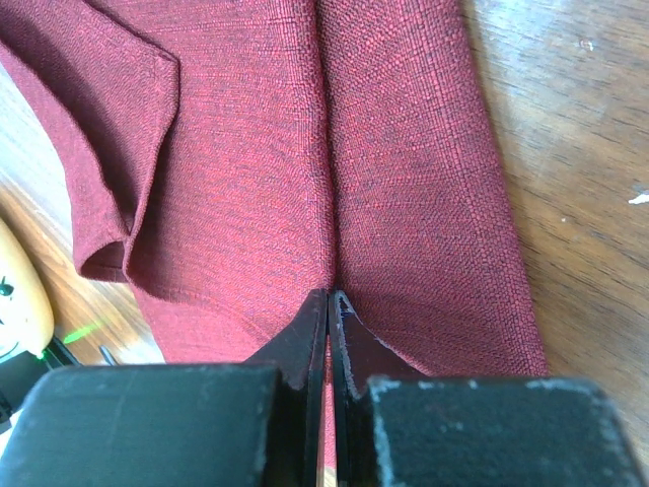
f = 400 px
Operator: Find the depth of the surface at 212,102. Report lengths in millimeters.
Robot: 146 millimeters
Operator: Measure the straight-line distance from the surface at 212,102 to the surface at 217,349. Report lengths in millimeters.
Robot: 139 millimeters
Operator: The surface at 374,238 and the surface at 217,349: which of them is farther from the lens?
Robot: The surface at 217,349
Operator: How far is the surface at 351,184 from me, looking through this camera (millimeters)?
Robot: 123 millimeters
